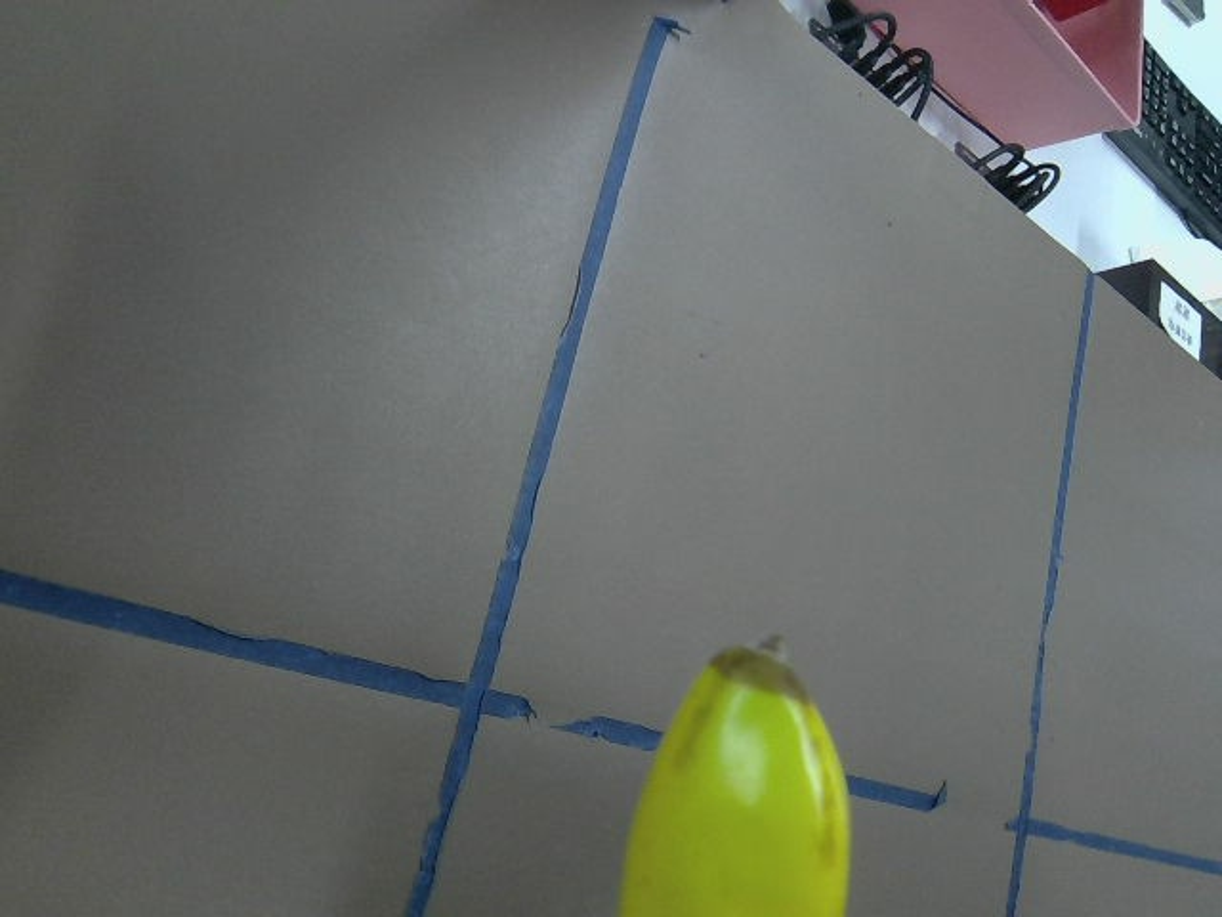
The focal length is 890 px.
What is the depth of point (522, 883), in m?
0.367
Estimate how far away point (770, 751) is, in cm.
14.5
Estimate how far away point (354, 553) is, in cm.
34.0
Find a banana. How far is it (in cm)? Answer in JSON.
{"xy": [739, 826], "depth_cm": 13.8}
